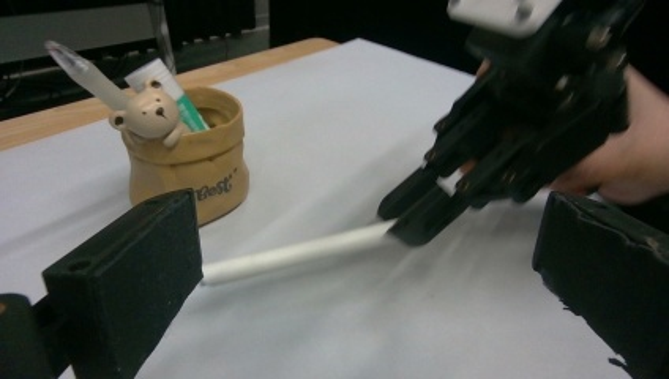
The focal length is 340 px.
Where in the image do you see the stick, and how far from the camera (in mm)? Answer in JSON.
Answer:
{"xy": [291, 255], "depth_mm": 186}

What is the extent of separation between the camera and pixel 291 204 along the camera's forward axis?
0.923ft

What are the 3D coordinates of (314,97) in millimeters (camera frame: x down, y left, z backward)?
(-119, 25, -439)

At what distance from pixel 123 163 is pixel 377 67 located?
15.45 inches

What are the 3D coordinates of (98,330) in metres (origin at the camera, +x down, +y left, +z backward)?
(0.024, 0.040, -0.057)

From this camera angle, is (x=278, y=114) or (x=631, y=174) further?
(x=278, y=114)

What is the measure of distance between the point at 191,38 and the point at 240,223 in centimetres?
232.7

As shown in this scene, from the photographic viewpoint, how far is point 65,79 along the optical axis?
165.8cm

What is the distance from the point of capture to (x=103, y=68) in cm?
176.4

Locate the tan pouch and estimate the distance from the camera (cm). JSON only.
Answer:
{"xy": [190, 158], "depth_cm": 21.1}

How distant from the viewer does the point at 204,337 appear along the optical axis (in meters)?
0.190

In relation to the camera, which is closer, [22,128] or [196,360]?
[196,360]

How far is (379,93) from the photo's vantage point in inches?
18.29

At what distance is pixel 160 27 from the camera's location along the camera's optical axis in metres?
1.542

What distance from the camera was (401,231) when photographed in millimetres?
195

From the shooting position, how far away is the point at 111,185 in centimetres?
27.5

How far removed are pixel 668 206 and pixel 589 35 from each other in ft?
0.547

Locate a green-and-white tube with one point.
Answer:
(169, 89)

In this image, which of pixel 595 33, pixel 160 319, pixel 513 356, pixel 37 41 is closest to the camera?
pixel 160 319

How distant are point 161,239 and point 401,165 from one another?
0.948 ft
